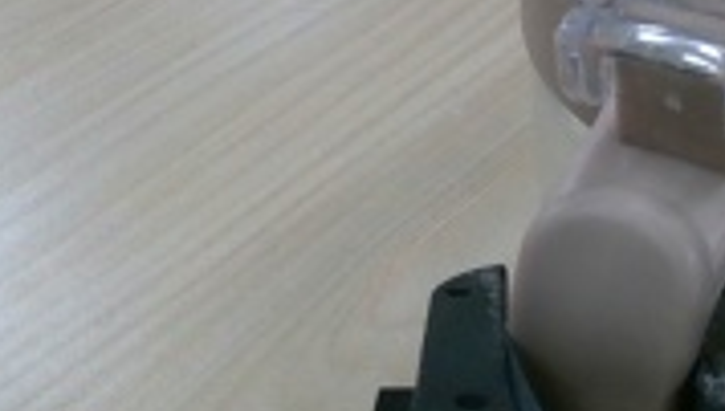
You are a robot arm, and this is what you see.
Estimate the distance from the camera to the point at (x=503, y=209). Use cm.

Depth: 20.1 centimetres.

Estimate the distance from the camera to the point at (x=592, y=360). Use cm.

Depth: 7.7 centimetres.

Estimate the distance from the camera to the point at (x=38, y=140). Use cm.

Depth: 25.6 centimetres.

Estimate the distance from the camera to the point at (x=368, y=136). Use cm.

Depth: 23.0 centimetres.

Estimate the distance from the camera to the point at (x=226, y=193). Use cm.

Depth: 22.5 centimetres.

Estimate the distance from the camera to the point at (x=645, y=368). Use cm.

Depth: 7.5 centimetres.

